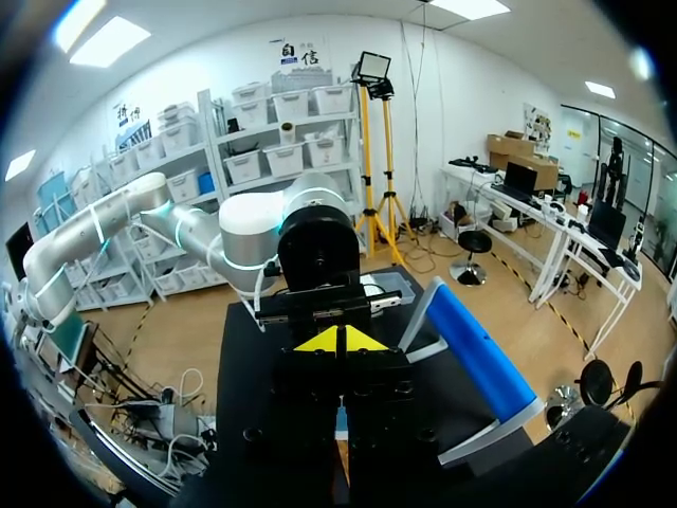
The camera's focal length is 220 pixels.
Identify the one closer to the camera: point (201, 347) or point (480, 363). Point (480, 363).
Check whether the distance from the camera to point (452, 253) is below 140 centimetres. No.
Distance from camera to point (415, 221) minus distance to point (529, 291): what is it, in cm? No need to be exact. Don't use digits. One hundred twenty-two centimetres.
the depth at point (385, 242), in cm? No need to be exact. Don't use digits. Two hundred forty-four centimetres.
